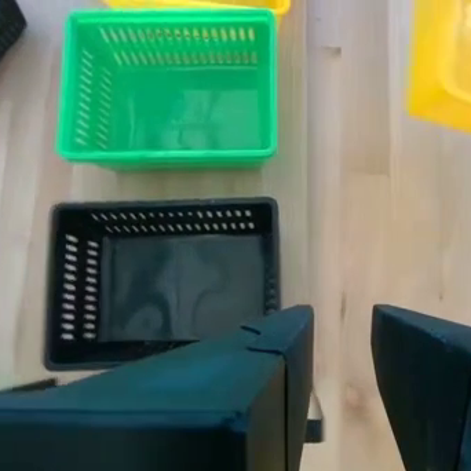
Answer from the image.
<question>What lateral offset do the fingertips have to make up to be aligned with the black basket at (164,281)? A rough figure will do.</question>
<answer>left by 13 centimetres</answer>
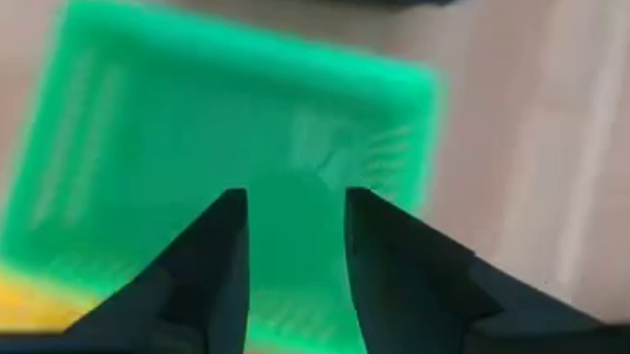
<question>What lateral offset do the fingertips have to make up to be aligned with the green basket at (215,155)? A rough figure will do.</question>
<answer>left by 3 centimetres</answer>
